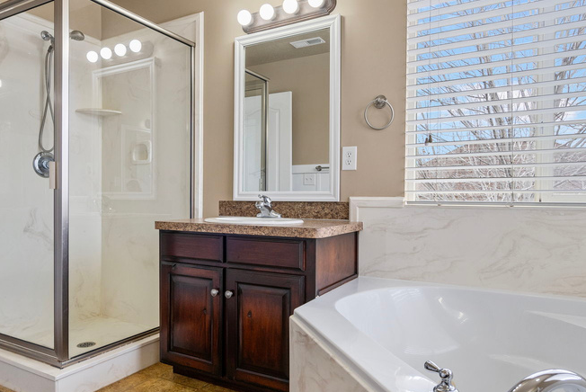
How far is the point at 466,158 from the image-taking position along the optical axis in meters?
2.05

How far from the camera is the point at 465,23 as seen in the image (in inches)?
81.5

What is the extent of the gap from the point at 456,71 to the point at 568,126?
20.2 inches

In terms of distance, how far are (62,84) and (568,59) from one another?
2181mm

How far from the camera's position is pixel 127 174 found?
2.47 metres

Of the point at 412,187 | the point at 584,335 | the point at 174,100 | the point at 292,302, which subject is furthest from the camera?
the point at 174,100

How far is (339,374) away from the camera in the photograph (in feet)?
3.74

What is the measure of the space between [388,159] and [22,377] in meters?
2.01

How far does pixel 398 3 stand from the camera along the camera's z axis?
2196 millimetres

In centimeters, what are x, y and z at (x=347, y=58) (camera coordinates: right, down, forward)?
(28, -70, 231)

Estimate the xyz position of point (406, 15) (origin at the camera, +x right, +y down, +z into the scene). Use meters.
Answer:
(0.54, -0.86, 2.18)

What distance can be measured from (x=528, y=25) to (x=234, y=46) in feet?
5.02

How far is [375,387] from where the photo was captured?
3.21 ft

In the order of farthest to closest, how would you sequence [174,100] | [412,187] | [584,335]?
[174,100]
[412,187]
[584,335]

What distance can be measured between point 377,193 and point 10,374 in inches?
77.2

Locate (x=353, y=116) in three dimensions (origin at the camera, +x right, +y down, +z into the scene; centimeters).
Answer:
(30, -40, 229)

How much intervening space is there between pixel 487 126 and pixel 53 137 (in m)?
1.97

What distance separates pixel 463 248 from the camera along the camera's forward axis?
6.60 feet

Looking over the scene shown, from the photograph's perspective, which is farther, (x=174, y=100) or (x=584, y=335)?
(x=174, y=100)

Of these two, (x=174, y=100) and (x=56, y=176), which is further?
(x=174, y=100)

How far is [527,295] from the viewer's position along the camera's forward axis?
180 centimetres

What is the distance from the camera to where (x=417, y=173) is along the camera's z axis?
7.05 feet
